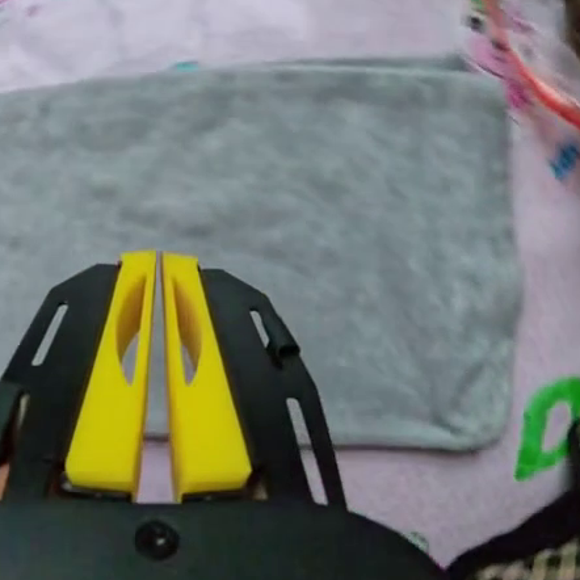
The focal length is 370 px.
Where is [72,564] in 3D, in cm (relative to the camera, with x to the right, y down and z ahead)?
(-2.6, 4.0, 3.8)

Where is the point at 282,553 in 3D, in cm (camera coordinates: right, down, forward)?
(0.2, 4.0, 5.0)

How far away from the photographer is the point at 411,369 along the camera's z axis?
0.559 feet

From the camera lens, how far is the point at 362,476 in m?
0.16

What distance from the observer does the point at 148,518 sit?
4.7cm

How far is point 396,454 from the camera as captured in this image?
0.17 metres

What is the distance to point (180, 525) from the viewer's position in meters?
0.05

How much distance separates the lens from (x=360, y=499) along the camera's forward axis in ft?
0.52

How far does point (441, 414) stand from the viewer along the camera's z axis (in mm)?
173

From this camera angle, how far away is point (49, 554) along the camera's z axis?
0.122 feet

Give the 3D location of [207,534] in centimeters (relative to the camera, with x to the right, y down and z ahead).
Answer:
(-0.9, 3.7, 4.8)

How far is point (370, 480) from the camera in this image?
15.9 cm
